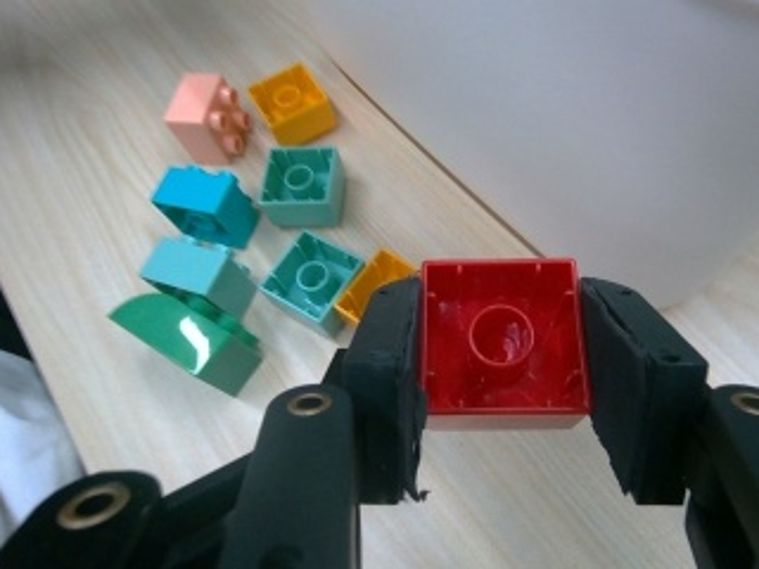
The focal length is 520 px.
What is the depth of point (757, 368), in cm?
20.4
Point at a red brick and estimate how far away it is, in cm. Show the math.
Pixel: (501, 340)
Edges: (505, 261), (505, 416)
Apparent size = 416 - 261 = 155 px
Actual size ≈ 2.8 cm
Depth = focal length * actual size / apparent size = 520 * 2.8 / 155 = 9.4 cm
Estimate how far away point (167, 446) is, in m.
0.203
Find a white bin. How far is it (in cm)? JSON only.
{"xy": [615, 107], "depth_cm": 12.7}
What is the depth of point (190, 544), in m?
0.061
